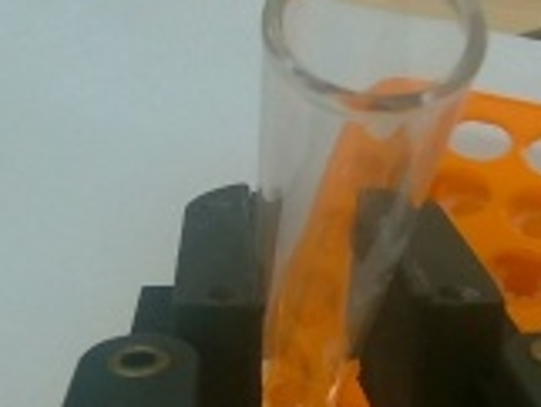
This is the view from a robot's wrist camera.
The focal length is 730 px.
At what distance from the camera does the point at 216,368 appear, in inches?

About 3.1 inches

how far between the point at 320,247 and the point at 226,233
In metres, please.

About 0.018 metres

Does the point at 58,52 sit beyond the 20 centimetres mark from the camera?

Yes

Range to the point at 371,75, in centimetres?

About 7.8 centimetres

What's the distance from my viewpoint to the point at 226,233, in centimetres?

About 9.3 centimetres

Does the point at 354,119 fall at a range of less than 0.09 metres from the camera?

Yes

